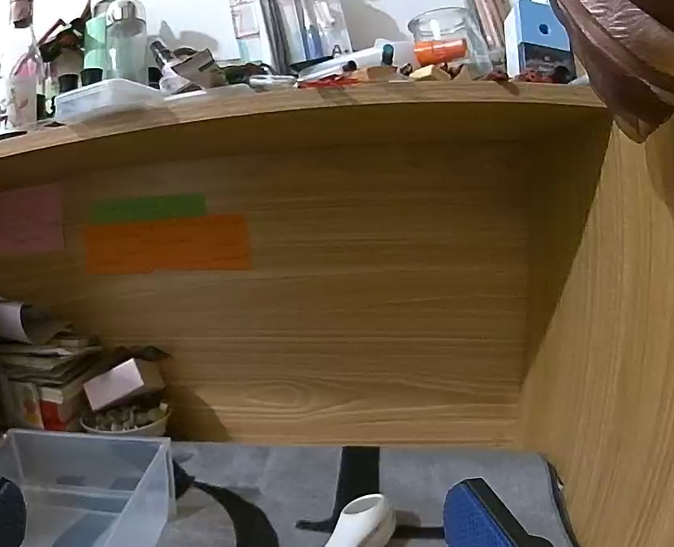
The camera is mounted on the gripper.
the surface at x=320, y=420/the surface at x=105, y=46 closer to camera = The surface at x=105, y=46.
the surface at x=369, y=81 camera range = 12.8 inches.
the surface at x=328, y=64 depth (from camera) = 14.3 inches.
